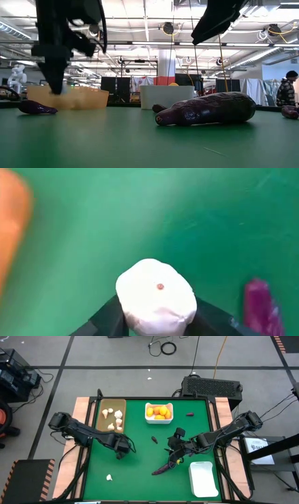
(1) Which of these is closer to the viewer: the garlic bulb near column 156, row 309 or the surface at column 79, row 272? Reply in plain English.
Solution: The garlic bulb near column 156, row 309.
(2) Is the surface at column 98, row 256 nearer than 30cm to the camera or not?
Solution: yep
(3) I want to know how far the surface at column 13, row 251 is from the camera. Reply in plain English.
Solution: It's roughly 15.4cm from the lens.
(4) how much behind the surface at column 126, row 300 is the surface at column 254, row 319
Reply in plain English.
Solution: Just about 4.3cm.
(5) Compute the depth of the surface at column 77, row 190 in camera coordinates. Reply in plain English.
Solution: Its depth is about 14.0cm.
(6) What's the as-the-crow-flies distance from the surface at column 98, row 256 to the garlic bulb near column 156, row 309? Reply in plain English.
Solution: 7.6cm
